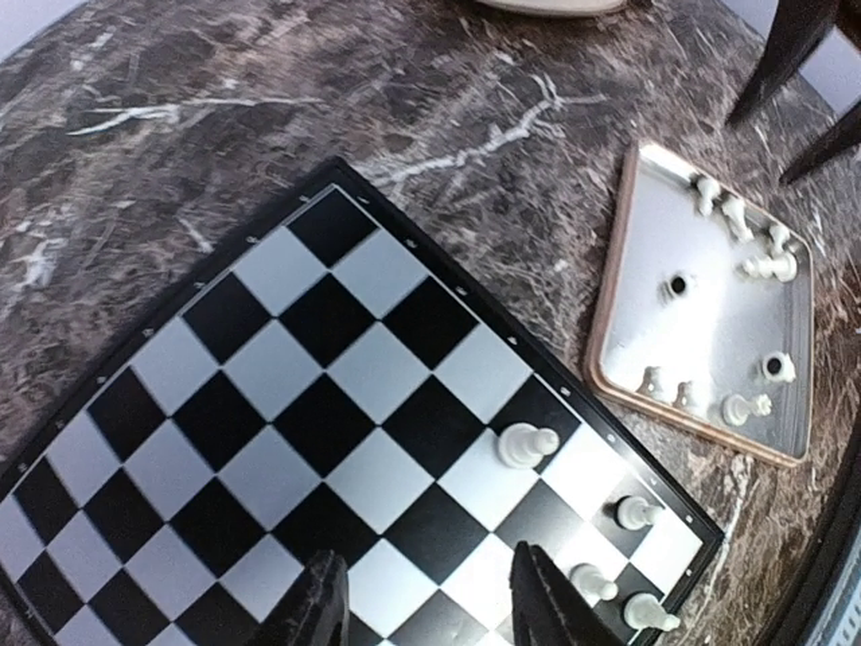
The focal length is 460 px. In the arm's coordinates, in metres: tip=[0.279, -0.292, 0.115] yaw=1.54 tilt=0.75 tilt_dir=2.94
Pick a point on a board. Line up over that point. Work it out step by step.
Board: pixel (315, 397)
Spot straight below the gripper: (396, 528)
Gap right in the image: about -0.033 m
Gap up in the image: about 0.053 m
Image right, in the arm's axes = (cos(yaw), sin(yaw)) = (cos(1.54), sin(1.54)) = (0.031, 1.000)
Image up, in the arm's axes = (-sin(yaw), cos(yaw)) = (-1.000, 0.031)
Move = gap right * image right + gap up * image up = -0.033 * (0.031, 1.000) + 0.053 * (-1.000, 0.031) = (-0.054, -0.031) m
Goal = tip + move = (0.279, -0.292) + (-0.054, -0.031) = (0.225, -0.323) m
Distance to move = sqrt((-0.054)^2 + (-0.031)^2) = 0.062 m
Lined up to begin with (within 0.02 m)? 0.062 >= 0.02, so no
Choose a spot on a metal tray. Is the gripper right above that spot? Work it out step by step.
Metal tray: pixel (709, 337)
Spot straight below the gripper: (396, 528)
Gap right in the image: about 0.184 m
Gap up in the image: about 0.087 m
Image right, in the arm's axes = (cos(yaw), sin(yaw)) = (cos(1.54), sin(1.54)) = (0.031, 1.000)
Image up, in the arm's axes = (-sin(yaw), cos(yaw)) = (-1.000, 0.031)
Move = gap right * image right + gap up * image up = 0.184 * (0.031, 1.000) + 0.087 * (-1.000, 0.031) = (-0.081, 0.187) m
Goal = tip + move = (0.279, -0.292) + (-0.081, 0.187) = (0.198, -0.105) m
Distance to move = sqrt((-0.081)^2 + 0.187^2) = 0.204 m
Lined up (within 0.02 m)? 0.204 >= 0.02, so no
